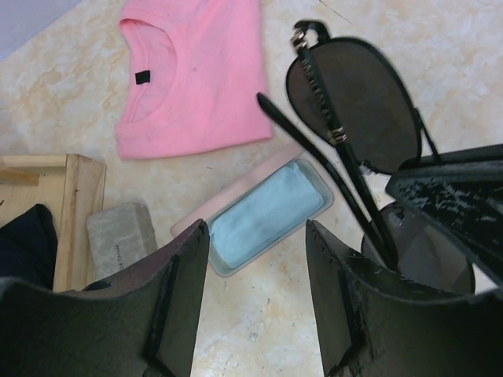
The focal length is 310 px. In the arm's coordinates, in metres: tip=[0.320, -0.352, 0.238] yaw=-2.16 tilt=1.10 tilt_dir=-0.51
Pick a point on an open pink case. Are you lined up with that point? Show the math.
Open pink case: at (236, 192)
Going straight down, the gripper lands at: (289, 246)
Gap right in the picture ≈ -0.041 m
Gap up in the picture ≈ 0.047 m
Picture right, in the arm's axes = (cos(yaw), sin(yaw)) = (cos(-2.16), sin(-2.16)) = (-0.556, -0.831)
Picture up, in the arm's axes = (-sin(yaw), cos(yaw)) = (0.831, -0.556)
Move = gap right × picture right + gap up × picture up = -0.041 × (-0.556, -0.831) + 0.047 × (0.831, -0.556) = (0.062, 0.008) m
New position = tip + move = (0.320, -0.352) + (0.062, 0.008) = (0.382, -0.344) m
Length of the move = √(0.062² + 0.008²) = 0.063 m
Lined up (within 0.02 m)? 0.063 ≥ 0.02, so no
